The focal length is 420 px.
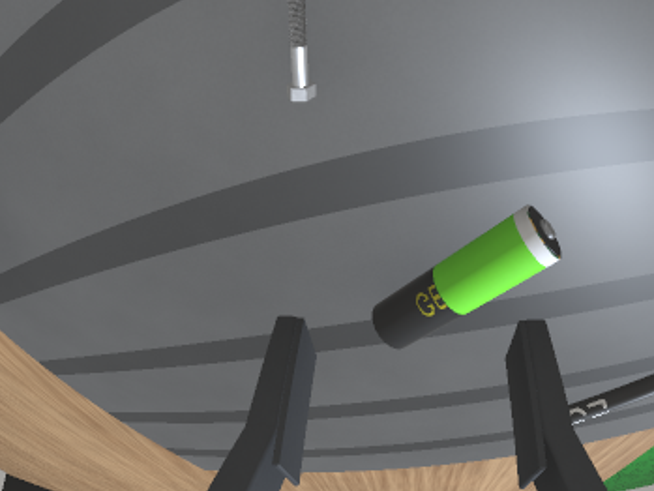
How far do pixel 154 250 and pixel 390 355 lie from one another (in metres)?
0.08

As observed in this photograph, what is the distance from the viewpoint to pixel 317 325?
130 mm

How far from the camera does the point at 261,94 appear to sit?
0.259ft

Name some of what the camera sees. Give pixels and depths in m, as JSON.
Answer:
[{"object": "bolt", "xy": [298, 47], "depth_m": 0.068}, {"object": "battery", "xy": [467, 278], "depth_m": 0.090}]

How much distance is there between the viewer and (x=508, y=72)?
68 mm

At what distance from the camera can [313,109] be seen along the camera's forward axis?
0.08 m

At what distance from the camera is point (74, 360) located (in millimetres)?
174

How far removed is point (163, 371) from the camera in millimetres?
167

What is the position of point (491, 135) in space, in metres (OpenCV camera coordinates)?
(0.032, -0.022, 0.078)

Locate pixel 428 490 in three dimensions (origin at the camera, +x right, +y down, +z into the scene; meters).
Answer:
(0.070, 0.185, 0.277)

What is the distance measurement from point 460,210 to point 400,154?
0.80 inches

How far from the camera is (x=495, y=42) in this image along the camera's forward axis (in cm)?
6.5

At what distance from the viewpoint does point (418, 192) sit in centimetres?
9.1
